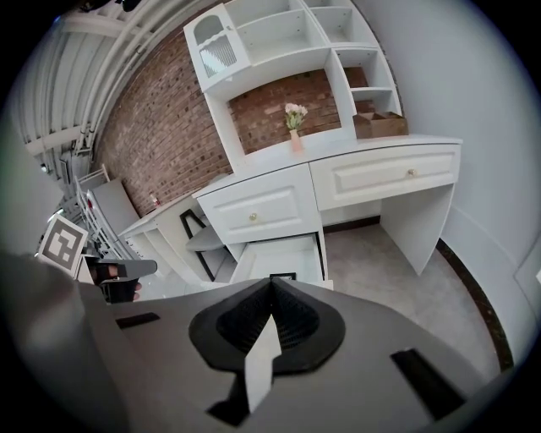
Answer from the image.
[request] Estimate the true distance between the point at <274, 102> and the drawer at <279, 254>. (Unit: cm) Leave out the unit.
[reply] 99.3
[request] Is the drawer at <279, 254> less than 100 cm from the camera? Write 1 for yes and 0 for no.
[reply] 1
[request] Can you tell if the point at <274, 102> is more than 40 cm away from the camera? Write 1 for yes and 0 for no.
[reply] 1
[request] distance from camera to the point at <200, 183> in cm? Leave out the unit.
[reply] 113.0
